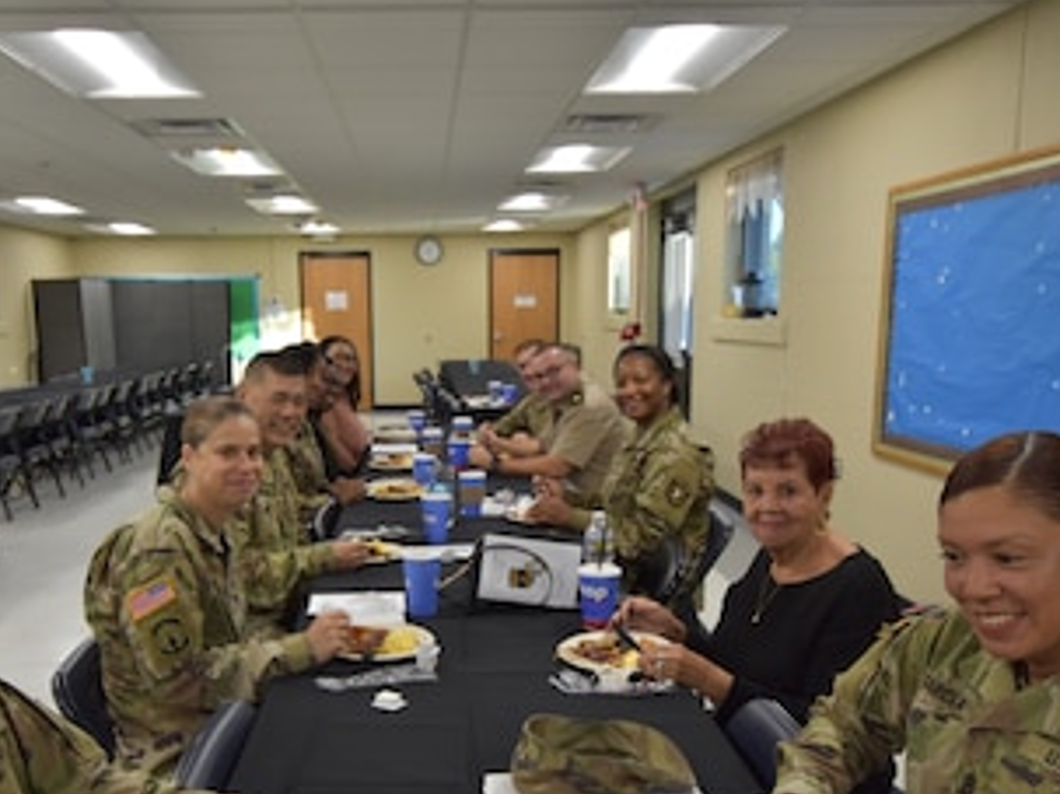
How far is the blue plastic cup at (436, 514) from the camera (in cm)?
322.7
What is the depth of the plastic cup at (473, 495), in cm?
386.9
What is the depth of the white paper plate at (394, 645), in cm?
211.4
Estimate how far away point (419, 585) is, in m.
2.438
